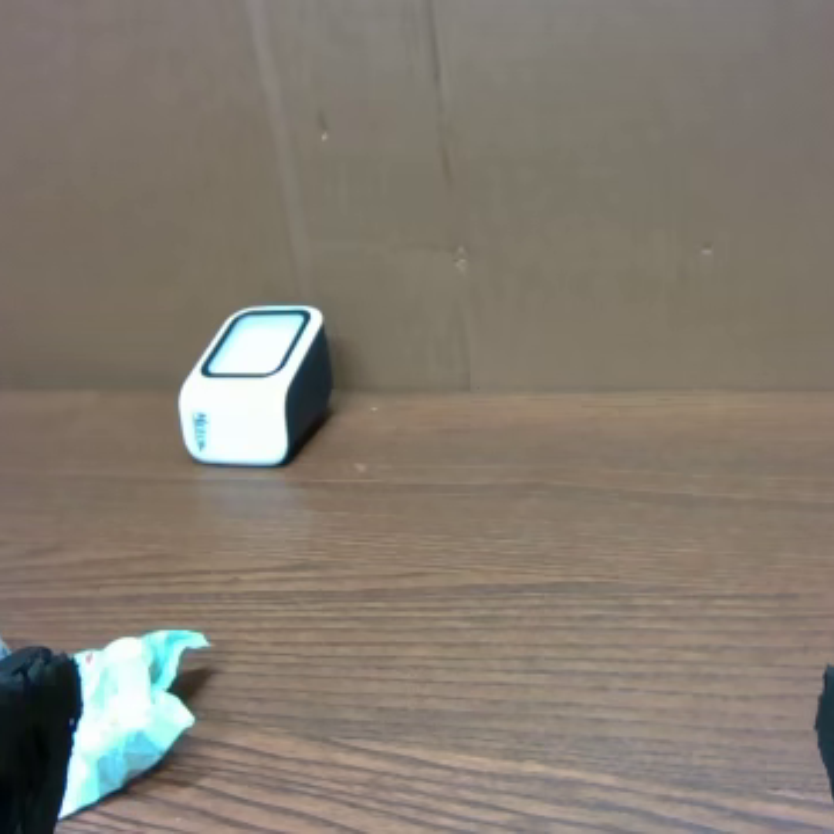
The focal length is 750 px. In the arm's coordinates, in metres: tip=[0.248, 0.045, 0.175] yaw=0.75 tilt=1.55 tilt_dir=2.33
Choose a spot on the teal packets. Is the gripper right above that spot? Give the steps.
Teal packets: at (137, 691)
Going straight down, the gripper lands: below the picture
Offset right in the picture ≈ -0.152 m
Offset up in the picture ≈ 0.158 m
Picture right, in the arm's axes = (cos(yaw), sin(yaw)) = (cos(0.75), sin(0.75)) = (0.732, 0.682)
Picture up, in the arm's axes = (-sin(yaw), cos(yaw)) = (-0.682, 0.732)
Move = offset right * picture right + offset up * picture up = -0.152 * (0.732, 0.682) + 0.158 * (-0.682, 0.732) = (-0.219, 0.012) m
Target = tip + move = (0.248, 0.045) + (-0.219, 0.012) = (0.029, 0.057) m
Length of the move = sqrt((-0.219)^2 + 0.012^2) = 0.219 m
Lined up (within 0.02 m)? 0.219 >= 0.02, so no
